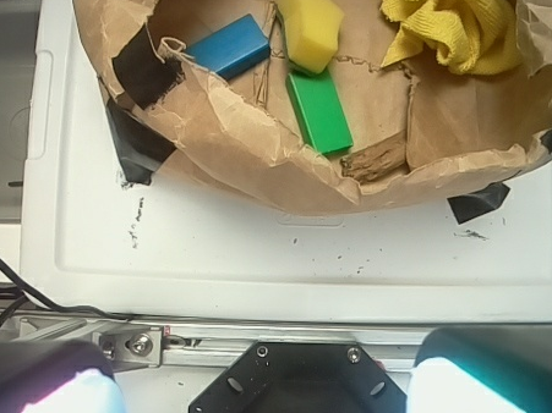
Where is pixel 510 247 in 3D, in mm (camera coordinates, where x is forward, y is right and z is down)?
(281, 163, 28)

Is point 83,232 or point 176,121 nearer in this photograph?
point 176,121

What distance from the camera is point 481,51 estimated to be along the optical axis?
277 mm

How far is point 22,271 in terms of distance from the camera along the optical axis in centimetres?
27.0

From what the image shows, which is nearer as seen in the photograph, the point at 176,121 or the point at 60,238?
the point at 176,121

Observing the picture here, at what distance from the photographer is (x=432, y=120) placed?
28.7cm

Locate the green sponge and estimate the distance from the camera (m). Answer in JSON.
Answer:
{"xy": [320, 111], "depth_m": 0.274}

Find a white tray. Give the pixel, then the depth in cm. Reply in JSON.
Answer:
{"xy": [246, 257], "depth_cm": 27.5}

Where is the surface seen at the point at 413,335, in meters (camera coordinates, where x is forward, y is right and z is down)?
(0.271, 0.092, 0.086)

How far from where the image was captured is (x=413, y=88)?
0.286m

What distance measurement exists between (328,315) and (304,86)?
0.155 metres

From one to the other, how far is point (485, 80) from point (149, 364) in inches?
12.06

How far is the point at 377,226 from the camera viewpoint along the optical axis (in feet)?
0.918

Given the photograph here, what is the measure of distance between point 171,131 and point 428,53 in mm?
209

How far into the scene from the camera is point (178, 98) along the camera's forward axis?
0.551ft

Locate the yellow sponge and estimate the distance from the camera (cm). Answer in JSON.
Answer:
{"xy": [312, 26], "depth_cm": 25.5}

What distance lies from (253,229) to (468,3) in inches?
7.76

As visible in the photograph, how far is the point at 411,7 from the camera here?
27.6 cm

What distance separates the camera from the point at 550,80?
208mm
